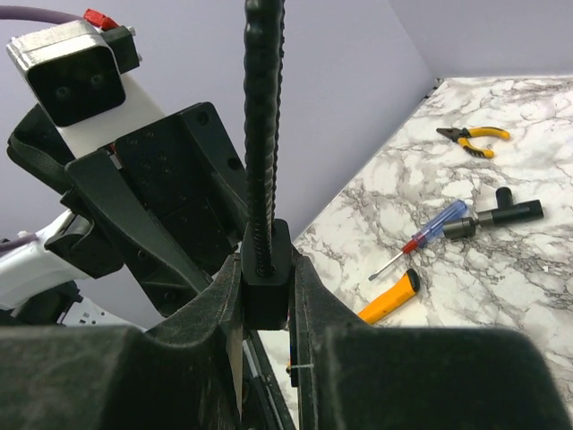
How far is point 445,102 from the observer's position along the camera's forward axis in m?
0.76

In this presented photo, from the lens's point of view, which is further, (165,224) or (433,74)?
(433,74)

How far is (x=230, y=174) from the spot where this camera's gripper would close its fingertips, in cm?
7.2

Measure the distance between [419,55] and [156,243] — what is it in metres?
0.87

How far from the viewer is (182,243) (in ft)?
0.70

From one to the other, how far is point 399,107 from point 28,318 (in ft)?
2.77

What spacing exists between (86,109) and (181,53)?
0.55 m

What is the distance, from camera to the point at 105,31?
0.18m

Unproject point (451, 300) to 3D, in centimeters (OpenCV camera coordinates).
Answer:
(22.3, 11.4, 48.0)

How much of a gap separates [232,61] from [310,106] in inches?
7.65

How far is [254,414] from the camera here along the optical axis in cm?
60.0

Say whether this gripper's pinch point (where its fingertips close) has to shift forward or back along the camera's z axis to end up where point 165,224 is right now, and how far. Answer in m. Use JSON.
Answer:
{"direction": "forward", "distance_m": 0.058}

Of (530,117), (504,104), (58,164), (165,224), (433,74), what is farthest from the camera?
(433,74)

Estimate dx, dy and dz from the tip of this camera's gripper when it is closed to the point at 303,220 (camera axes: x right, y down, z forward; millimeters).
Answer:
(40, -11, 737)

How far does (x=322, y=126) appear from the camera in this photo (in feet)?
2.68

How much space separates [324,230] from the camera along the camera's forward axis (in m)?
0.78

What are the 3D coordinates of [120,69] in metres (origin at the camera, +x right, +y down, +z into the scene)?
(-0.093, -0.082, 0.192)

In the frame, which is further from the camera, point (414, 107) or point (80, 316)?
point (414, 107)

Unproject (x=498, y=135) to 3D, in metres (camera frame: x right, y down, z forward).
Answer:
(0.357, -0.140, 0.594)

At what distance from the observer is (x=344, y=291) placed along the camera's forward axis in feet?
2.03

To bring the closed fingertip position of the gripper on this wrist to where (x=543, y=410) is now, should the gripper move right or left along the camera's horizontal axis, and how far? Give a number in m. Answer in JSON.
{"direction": "right", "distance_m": 0.027}

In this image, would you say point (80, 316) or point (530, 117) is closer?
point (80, 316)

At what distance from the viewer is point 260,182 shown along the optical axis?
3.37 inches

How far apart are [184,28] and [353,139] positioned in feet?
1.44

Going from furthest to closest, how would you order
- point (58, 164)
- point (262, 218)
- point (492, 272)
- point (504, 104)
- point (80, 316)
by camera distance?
point (504, 104), point (80, 316), point (492, 272), point (58, 164), point (262, 218)

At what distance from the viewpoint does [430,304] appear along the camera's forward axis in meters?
0.50
